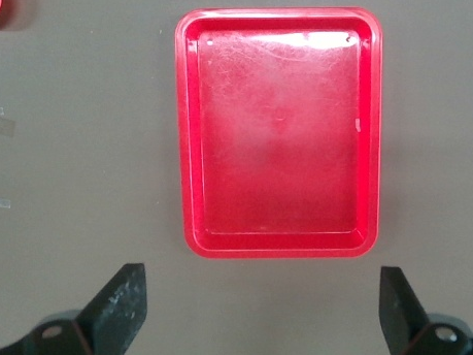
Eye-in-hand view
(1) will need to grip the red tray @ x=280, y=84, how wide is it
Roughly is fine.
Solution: Looks like 11 in.
